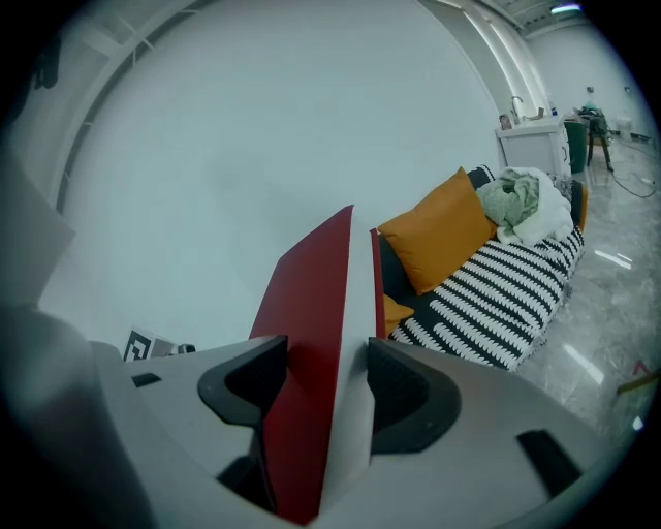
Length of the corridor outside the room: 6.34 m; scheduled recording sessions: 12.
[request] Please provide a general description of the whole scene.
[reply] A gripper holds a red hardcover book in front of a plain white wall. To the right is a seat with mustard-coloured cushions, a black-and-white patterned throw and a crumpled pile of green and white fabric. Beyond it are a white cabinet and a shiny grey floor.
[request] What depth does the camera see point (194, 312) at?
[reply] 737 mm
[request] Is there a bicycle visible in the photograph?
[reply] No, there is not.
[request] Between point (380, 122) and the book @ (310, 352), which is at greater depth?
[reply] point (380, 122)
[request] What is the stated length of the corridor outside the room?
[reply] 6.34 m
[request] Okay, point (444, 346) versus point (317, 196): which one's closer to the camera?
[reply] point (444, 346)
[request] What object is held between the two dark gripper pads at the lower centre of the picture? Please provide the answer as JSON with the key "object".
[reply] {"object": "red book"}
[request] Along the viewing direction, how far away is point (296, 179)?
[reply] 614 mm
